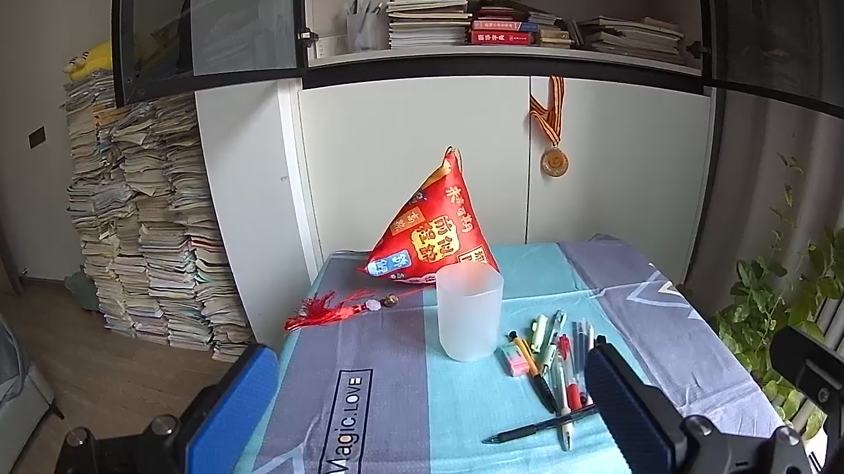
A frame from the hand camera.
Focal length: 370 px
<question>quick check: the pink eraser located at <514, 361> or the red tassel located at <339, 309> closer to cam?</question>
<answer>Closer: the pink eraser</answer>
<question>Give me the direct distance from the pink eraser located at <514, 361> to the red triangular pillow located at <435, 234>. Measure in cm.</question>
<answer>Somewhere around 20.0 cm.</answer>
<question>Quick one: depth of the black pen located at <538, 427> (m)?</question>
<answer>Approximately 0.307 m.</answer>
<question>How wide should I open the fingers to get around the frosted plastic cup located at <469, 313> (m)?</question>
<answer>Best guess: 0.070 m.</answer>
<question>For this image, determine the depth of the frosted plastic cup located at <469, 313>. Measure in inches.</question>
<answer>The camera is 15.0 in from the frosted plastic cup located at <469, 313>.</answer>
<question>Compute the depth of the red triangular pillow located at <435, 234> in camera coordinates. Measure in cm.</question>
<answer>It's about 49.8 cm away.</answer>
